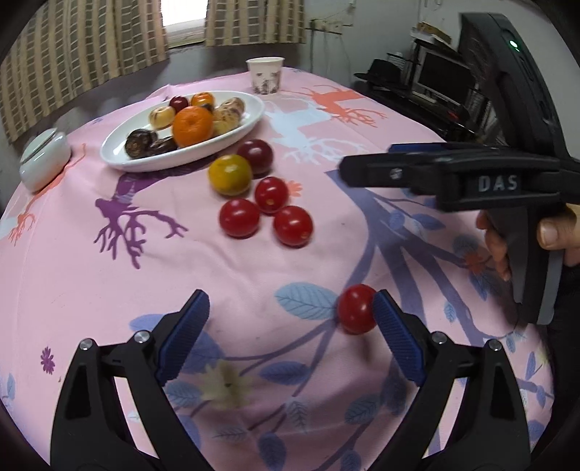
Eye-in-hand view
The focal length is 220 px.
Give the 3D distance separating the point at (269,252) and the point at (270,122). (Unit: centimetres)
23.4 cm.
Distance from camera: which is greater, the point at (274,40) or the point at (269,252)?
The point at (274,40).
In terms of distance to the camera, which is greater: the point at (270,122) or the point at (261,241)?
The point at (270,122).
Checking: how far is the point at (143,264) from my camera right now in centimetres?
14.9 cm.
Guess how far the point at (437,236) is from the lens. (Unit: centimetres)
18.2 cm.
Depth reading at the point at (360,180) in centimetres?
11.8 cm.
Distance between the point at (261,241) and the point at (360,180) please
(Unit: centimetres)
8.9 cm.
